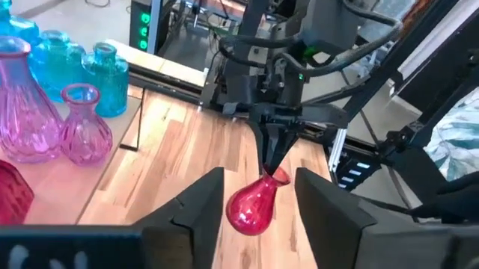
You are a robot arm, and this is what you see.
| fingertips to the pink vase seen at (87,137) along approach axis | 17.4 cm. |
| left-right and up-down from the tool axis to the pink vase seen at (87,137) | Left by 19.5 cm, down by 4.4 cm. |
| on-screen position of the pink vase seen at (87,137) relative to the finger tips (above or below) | Above. |
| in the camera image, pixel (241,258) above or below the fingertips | Below. |
